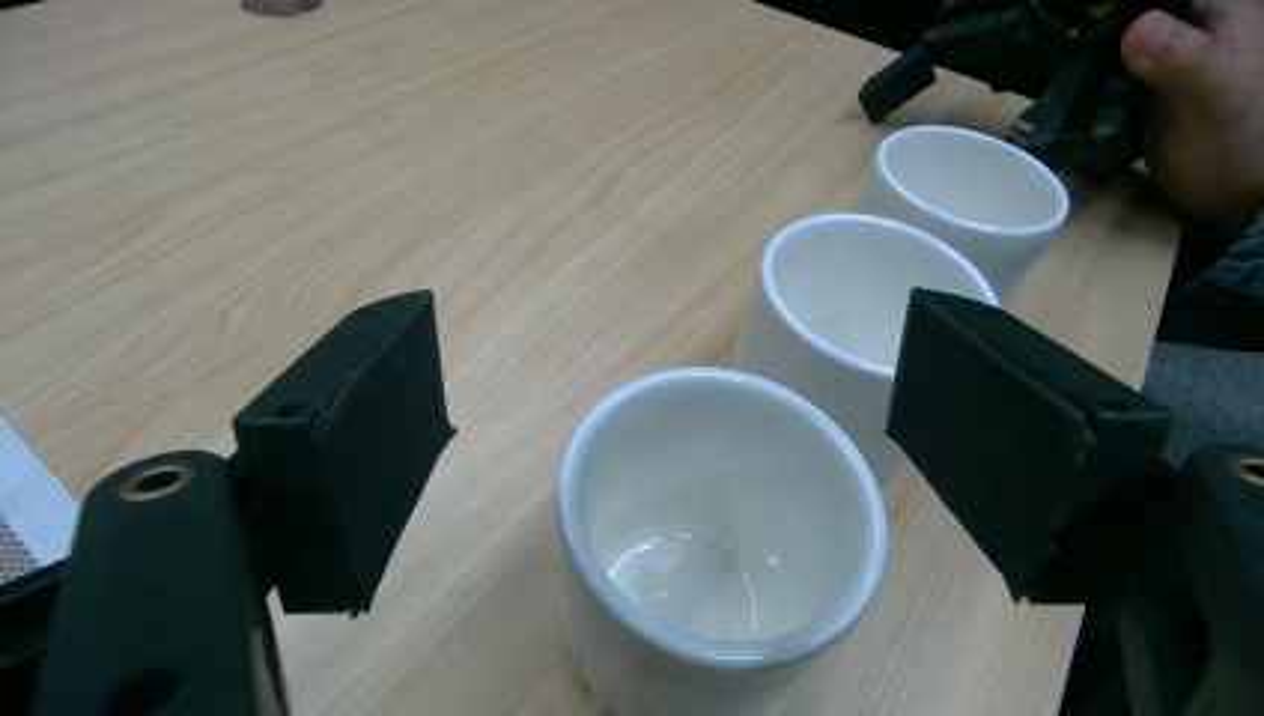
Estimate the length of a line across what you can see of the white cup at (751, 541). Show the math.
Real size ≈ 6.0 cm
Edges: (561, 541), (883, 541)
Size in the image = 883 - 561 = 322 px
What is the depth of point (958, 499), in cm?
9.1
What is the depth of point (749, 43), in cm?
43.6
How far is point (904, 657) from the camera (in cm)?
17.7
